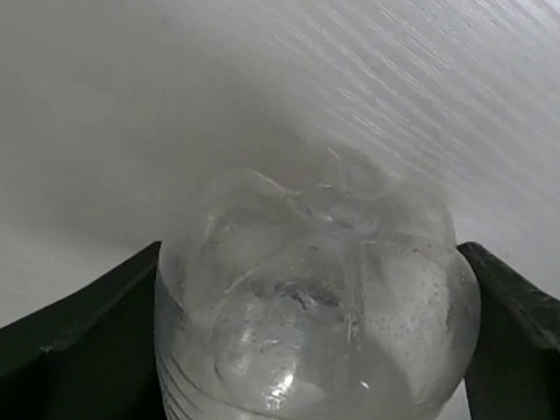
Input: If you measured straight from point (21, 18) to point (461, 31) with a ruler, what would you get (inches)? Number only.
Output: 3.7
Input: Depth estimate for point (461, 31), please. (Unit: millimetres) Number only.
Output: 138
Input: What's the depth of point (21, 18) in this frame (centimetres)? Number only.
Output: 13.4
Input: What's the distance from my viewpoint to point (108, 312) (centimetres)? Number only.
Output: 10.4
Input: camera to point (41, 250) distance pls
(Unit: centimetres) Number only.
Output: 15.8
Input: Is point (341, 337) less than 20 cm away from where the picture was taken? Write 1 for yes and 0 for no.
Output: 1
